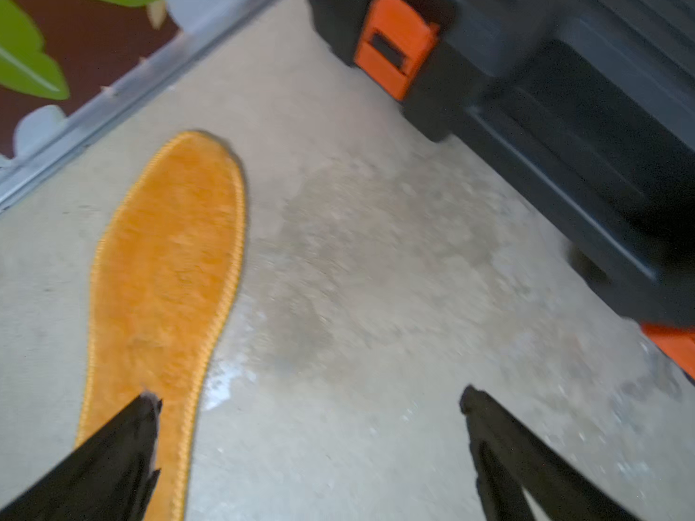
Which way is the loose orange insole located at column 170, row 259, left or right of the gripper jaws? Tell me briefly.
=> Should be left.
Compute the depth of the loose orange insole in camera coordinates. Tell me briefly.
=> It's roughly 18 cm from the lens.
